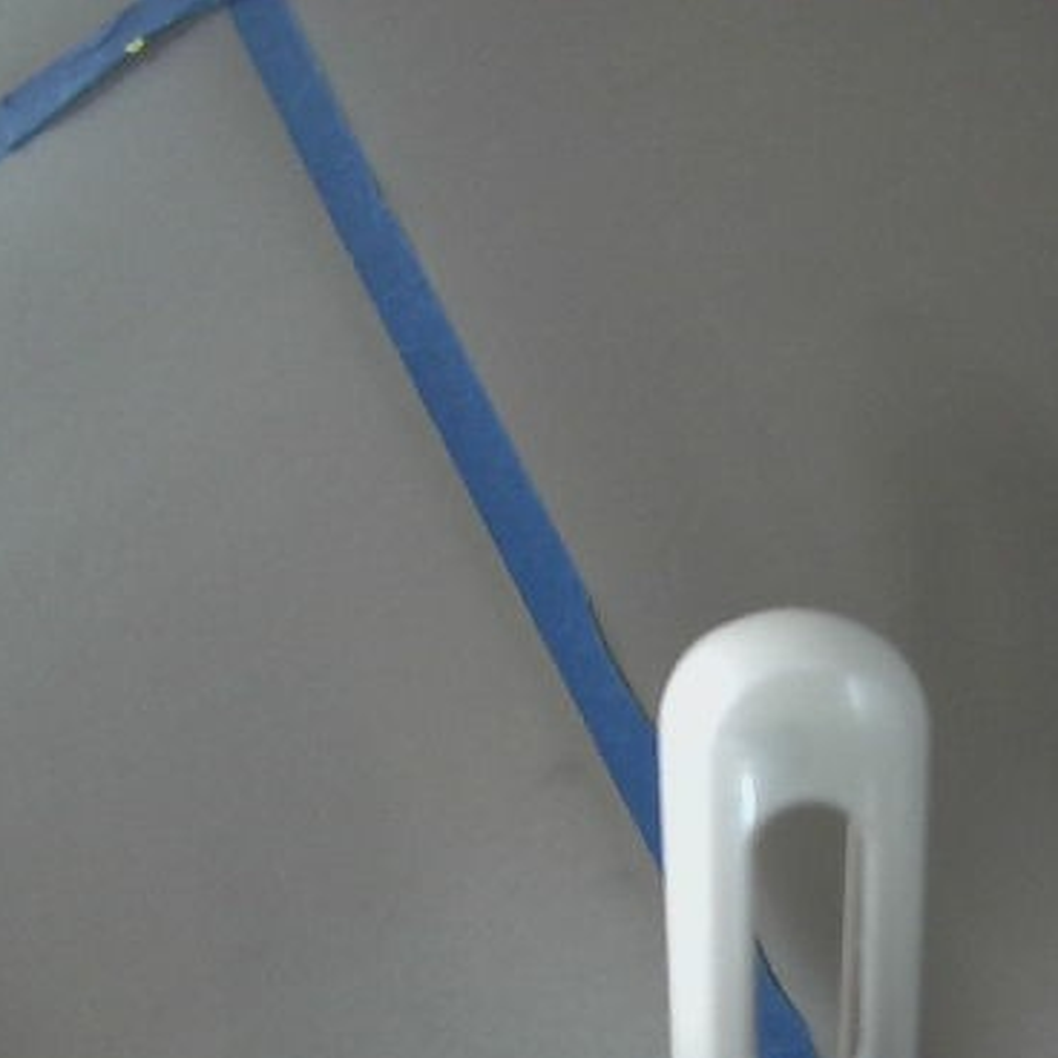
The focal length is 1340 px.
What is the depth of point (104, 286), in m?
0.23
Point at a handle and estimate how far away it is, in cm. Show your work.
Location: (794, 708)
Opposite edges: (671, 993), (915, 993)
Size in the image = 915 - 671 = 244 px
Actual size ≈ 2.5 cm
Depth = focal length * actual size / size in the image = 1340 * 2.5 / 244 = 13.7 cm
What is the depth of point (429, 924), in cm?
21.8
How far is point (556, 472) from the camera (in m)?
0.22
